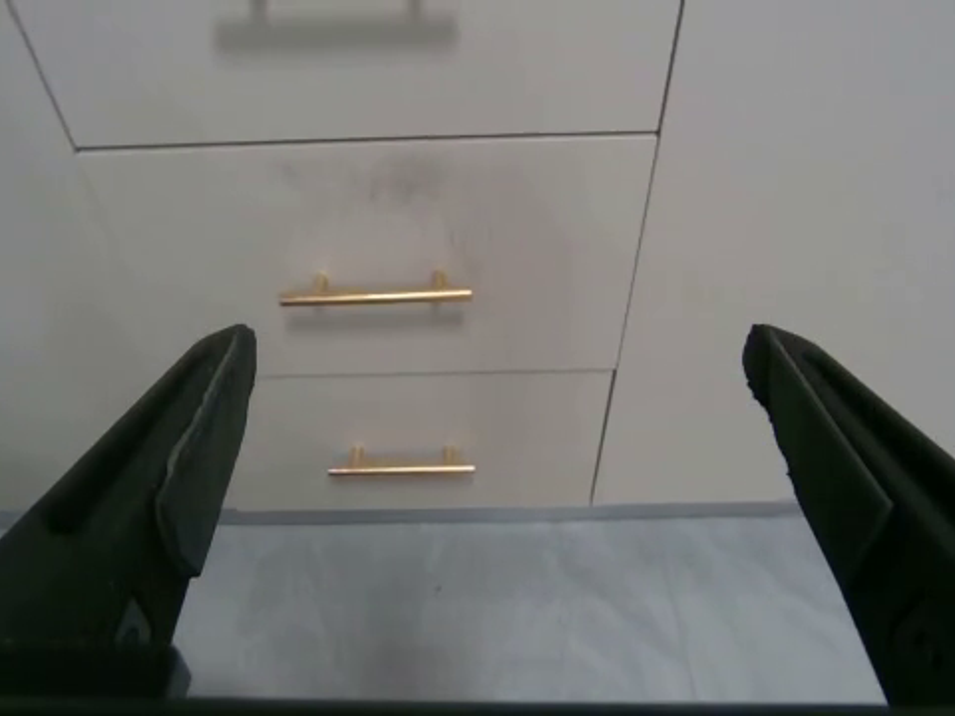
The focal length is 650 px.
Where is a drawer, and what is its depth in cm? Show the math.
Position in the image: (235, 70)
Edge pixels: (44, 73), (665, 73)
Span in the image = 665 - 44 = 621 px
Real span ~ 38.0 cm
Depth = focal length * real span / span in the image = 650 * 38.0 / 621 = 39.8 cm
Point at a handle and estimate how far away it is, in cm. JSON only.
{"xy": [440, 295], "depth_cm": 50.5}
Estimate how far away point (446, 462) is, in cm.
67.1
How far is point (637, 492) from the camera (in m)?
0.730
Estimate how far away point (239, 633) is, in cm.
68.9
